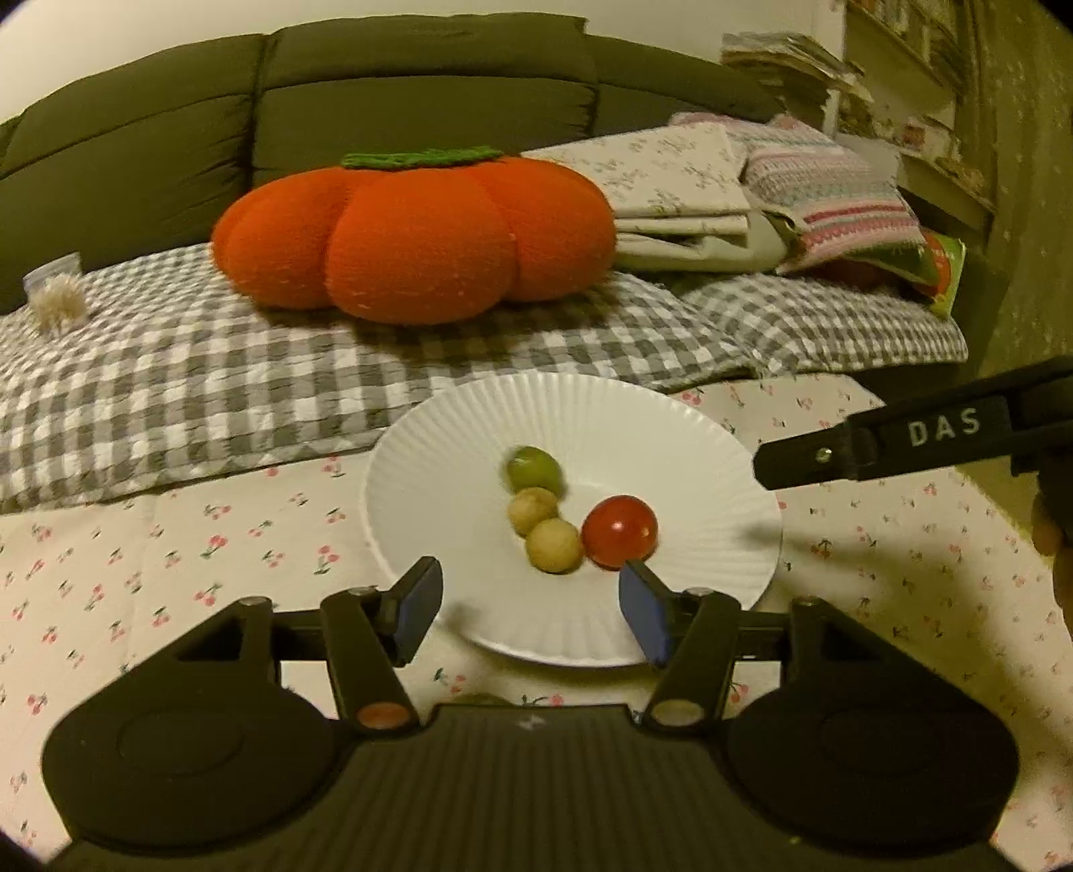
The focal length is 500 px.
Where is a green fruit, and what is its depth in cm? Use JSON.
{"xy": [534, 468], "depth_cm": 26.7}
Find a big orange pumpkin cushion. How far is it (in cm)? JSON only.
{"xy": [416, 235], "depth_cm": 28.3}
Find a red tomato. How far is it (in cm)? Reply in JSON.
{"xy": [619, 532], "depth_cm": 23.0}
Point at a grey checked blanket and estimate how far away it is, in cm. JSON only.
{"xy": [202, 376], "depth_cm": 27.9}
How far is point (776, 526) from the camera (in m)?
0.220
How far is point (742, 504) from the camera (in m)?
0.247
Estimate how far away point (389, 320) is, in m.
0.304
